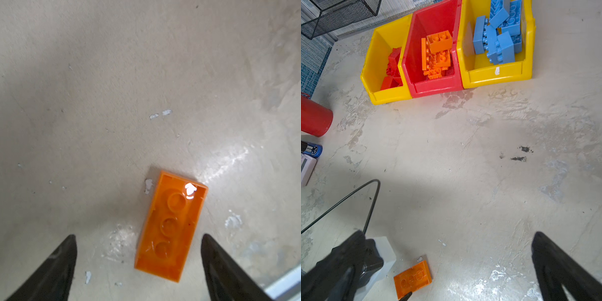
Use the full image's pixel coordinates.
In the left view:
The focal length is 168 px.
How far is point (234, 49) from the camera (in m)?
0.117
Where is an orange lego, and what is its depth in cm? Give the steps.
Position in the image: (171, 229)
Edge pixels: (154, 275), (185, 178)
Apparent size = sqrt((185 - 154)^2 + (275 - 178)^2) = 102 px
Real size: about 6.4 cm
Depth = focal length * real size / apparent size = 168 * 6.4 / 102 = 10.5 cm
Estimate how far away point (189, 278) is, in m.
0.126
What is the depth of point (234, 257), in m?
0.124
